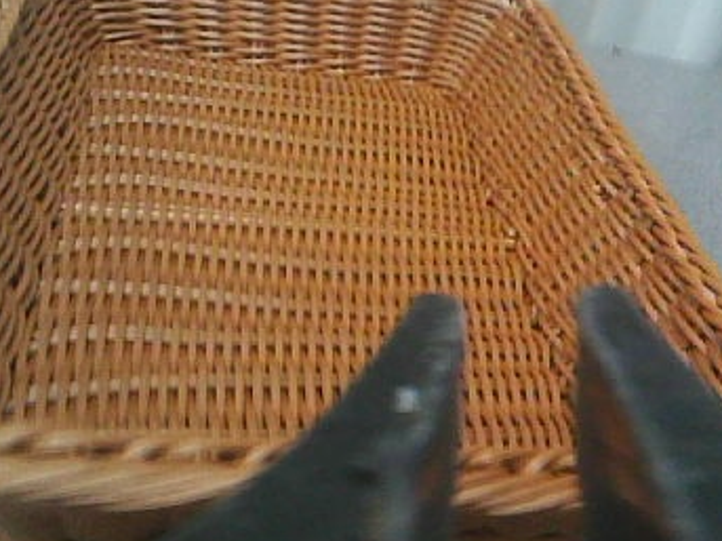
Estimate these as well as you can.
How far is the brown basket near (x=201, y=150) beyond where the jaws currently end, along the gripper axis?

28.2cm or so.

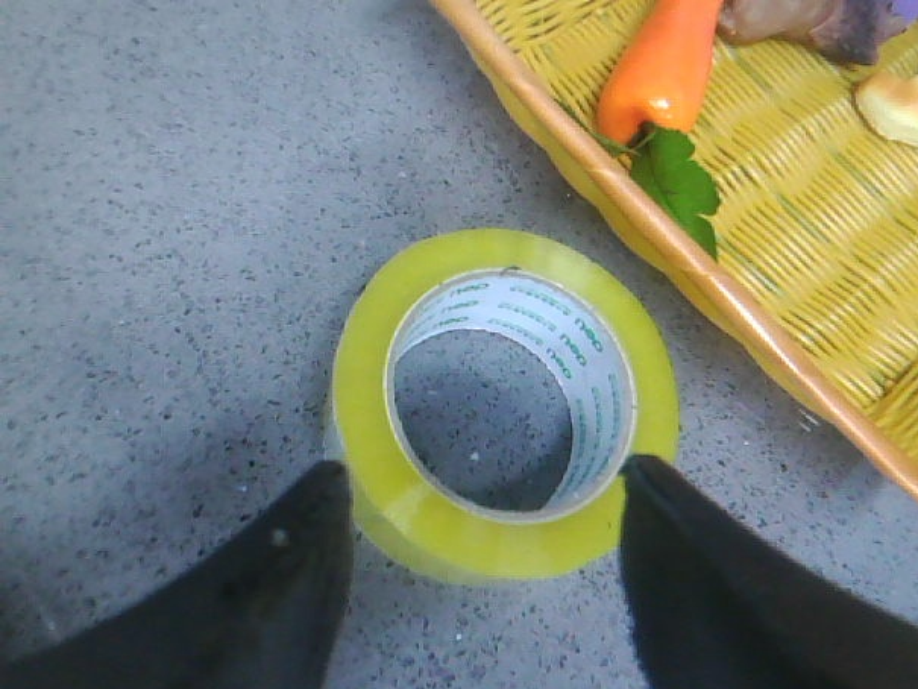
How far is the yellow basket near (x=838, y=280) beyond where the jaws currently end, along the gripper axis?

21.5cm or so.

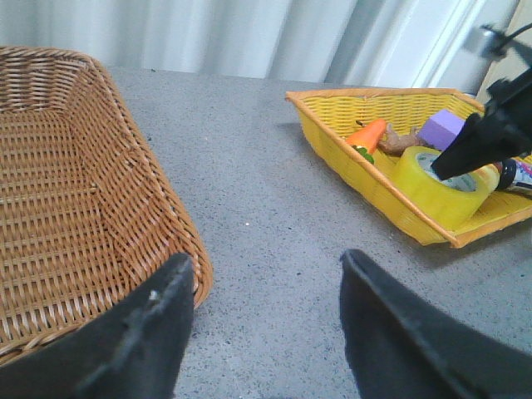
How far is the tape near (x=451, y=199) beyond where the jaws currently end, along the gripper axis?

32.8cm or so.

